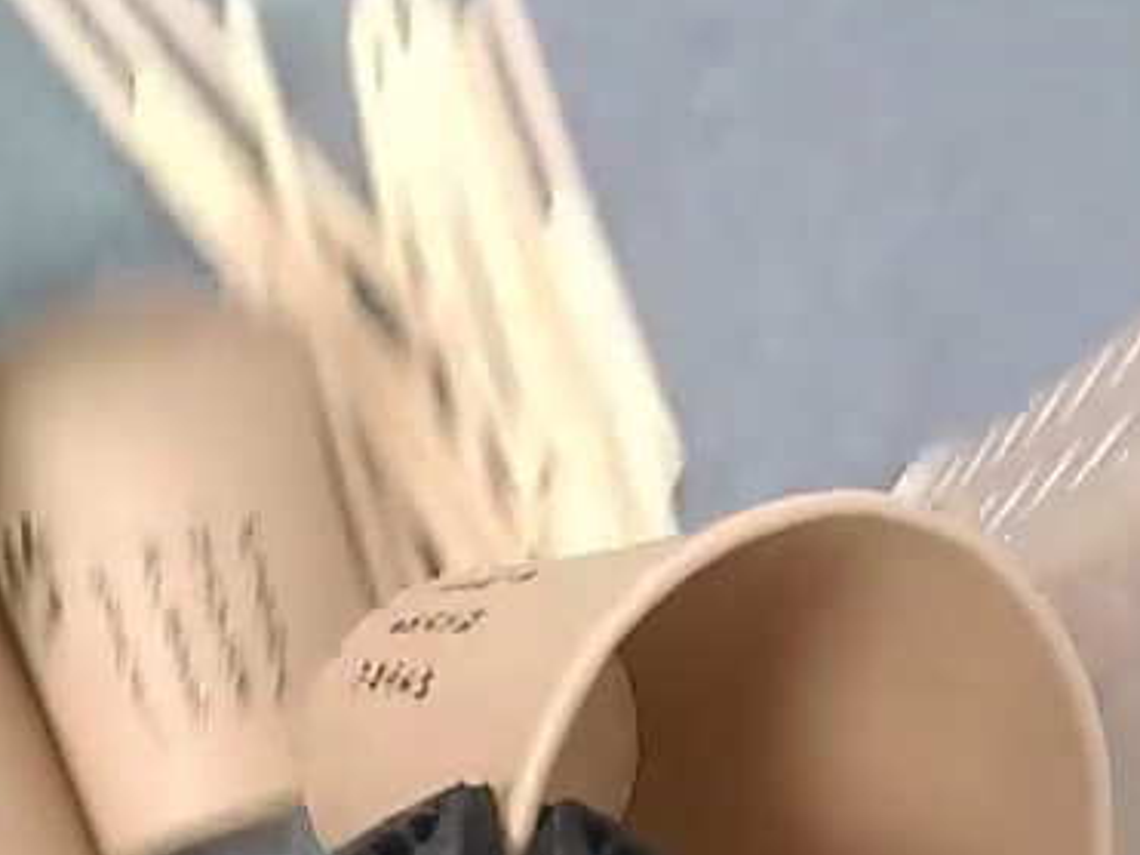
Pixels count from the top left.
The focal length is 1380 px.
1. How wide is the brown paper cup at x=139, y=438, so I know how far to open the claw?
0.063 m
2. From end to end, how long is the brown paper cup at x=139, y=438?
0.095 m
3. How far back from the lens is the brown paper cup at x=139, y=438?
0.241 m
